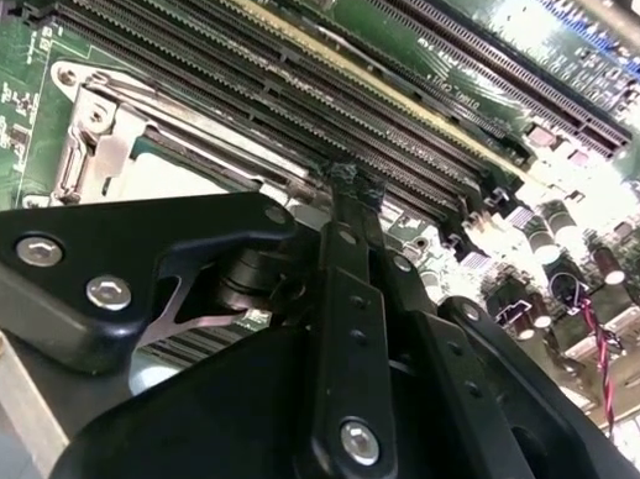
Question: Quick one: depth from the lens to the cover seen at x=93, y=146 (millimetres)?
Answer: 155 millimetres

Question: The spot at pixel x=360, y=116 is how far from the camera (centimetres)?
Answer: 14.5 centimetres

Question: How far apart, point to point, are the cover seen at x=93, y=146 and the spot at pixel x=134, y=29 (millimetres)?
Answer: 43 millimetres

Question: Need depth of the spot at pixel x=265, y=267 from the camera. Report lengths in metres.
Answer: 0.107 metres

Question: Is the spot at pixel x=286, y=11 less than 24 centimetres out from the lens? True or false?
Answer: True

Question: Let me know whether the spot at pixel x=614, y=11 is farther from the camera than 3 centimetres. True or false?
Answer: True

